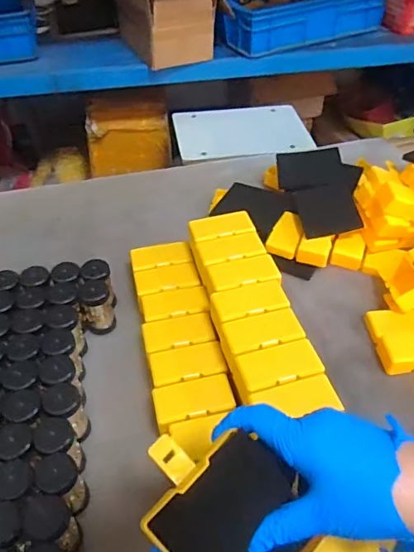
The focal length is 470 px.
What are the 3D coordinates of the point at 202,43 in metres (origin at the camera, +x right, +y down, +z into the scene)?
(-0.012, -0.602, 1.232)

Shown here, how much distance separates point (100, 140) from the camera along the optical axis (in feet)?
4.633

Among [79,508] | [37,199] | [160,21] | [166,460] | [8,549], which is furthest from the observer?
[160,21]

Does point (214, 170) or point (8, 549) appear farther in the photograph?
point (214, 170)

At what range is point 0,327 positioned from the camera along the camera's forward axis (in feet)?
1.646

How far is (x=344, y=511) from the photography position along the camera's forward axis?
25.7 centimetres

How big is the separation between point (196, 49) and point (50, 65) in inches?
15.95

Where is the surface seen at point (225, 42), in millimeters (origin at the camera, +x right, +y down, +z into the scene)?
(50, -623, 1271)

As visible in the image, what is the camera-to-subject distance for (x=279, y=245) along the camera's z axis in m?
0.649

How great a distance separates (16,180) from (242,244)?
135.9cm

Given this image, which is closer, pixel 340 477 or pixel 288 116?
pixel 340 477

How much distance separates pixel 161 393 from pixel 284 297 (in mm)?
169

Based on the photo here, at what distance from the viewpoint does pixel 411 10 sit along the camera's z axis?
127.3 centimetres

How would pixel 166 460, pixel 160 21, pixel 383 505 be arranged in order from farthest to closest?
pixel 160 21 > pixel 166 460 > pixel 383 505

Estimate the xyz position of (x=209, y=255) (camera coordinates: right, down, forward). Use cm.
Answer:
(0.3, -2.4, 56.1)

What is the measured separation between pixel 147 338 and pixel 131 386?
5.8 centimetres

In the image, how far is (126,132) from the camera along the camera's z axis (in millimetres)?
1392

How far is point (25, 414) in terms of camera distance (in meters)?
0.435

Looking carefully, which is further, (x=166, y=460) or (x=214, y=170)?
(x=214, y=170)

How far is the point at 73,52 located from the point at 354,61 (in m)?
0.813

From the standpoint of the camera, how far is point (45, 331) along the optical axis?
506 millimetres

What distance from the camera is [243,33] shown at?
4.111ft

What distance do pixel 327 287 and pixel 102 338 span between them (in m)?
0.304
